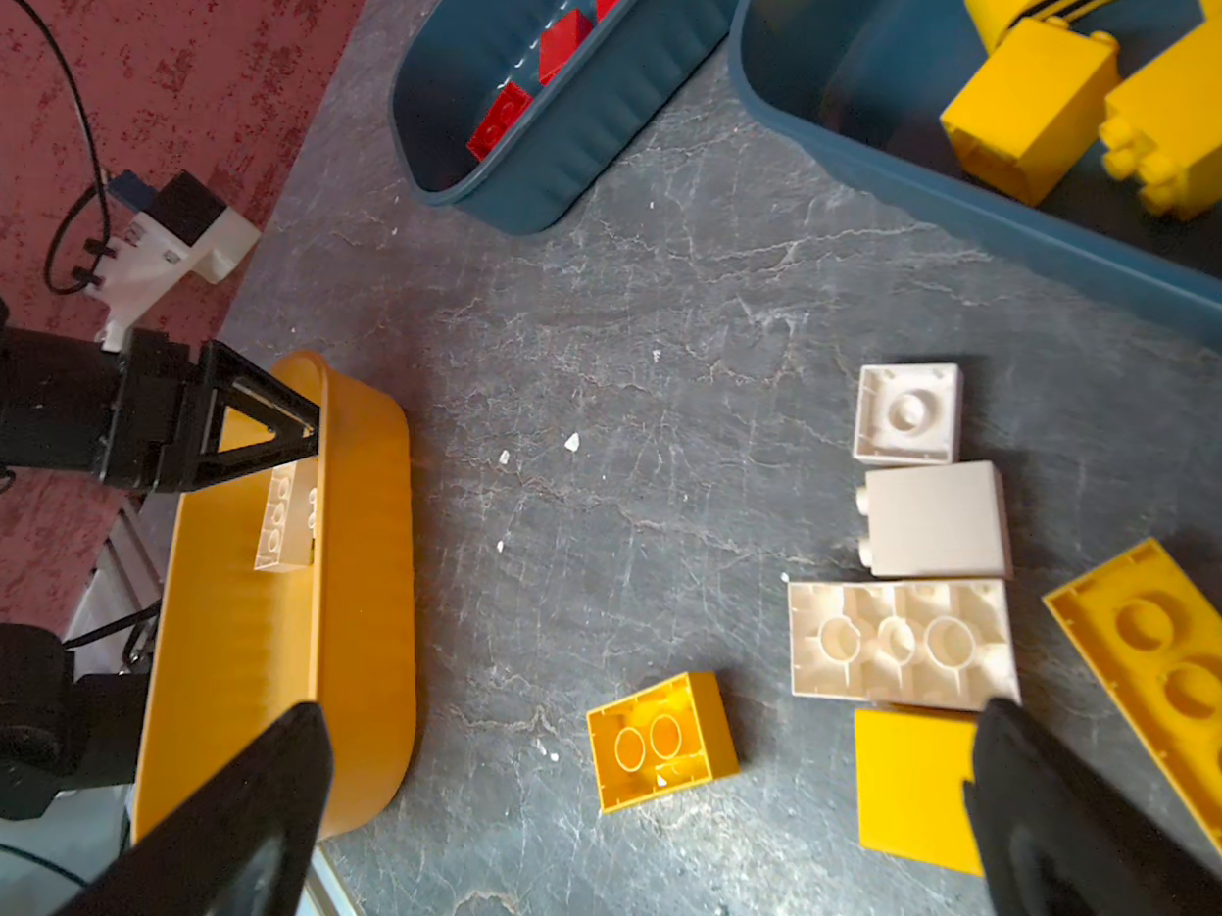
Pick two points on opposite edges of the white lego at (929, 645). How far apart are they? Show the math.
Real size ~ 6.2 cm
Edges: (791, 648), (1010, 644)
Size in the image = sqrt((1010 - 791)**2 + (648 - 644)**2) = 219 px
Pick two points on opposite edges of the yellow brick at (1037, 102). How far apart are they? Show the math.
Real size ~ 4.2 cm
Edges: (986, 61), (1090, 146)
Size in the image = sqrt((1090 - 986)**2 + (146 - 61)**2) = 134 px
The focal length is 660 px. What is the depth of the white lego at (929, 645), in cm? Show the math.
Depth = focal length * real size / size in the image = 660 * 6.2 / 219 = 18.7 cm
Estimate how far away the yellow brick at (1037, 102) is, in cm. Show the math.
Depth = focal length * real size / size in the image = 660 * 4.2 / 134 = 20.7 cm
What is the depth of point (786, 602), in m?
0.240
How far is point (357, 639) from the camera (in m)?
0.311
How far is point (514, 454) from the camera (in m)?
0.349
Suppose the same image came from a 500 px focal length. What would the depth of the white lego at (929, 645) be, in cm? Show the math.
Depth = focal length * real size / size in the image = 500 * 6.2 / 219 = 14.2 cm
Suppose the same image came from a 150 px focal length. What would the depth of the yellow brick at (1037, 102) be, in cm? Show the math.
Depth = focal length * real size / size in the image = 150 * 4.2 / 134 = 4.7 cm
